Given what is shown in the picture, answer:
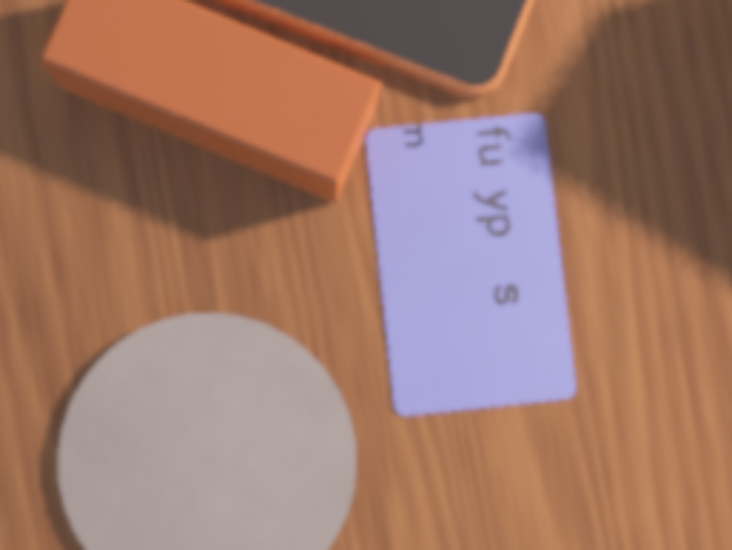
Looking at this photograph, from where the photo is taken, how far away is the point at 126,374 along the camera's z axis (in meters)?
0.328

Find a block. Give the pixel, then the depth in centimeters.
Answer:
[209, 81], 31.4 centimeters

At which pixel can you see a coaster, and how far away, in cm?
(206, 463), 32.6 cm

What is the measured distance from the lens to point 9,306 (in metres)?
0.332

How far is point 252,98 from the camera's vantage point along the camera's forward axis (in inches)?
12.37

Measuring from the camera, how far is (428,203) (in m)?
0.342

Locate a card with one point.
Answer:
[471,263]

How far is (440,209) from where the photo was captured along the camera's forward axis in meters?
0.342

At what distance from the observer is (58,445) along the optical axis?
0.328m
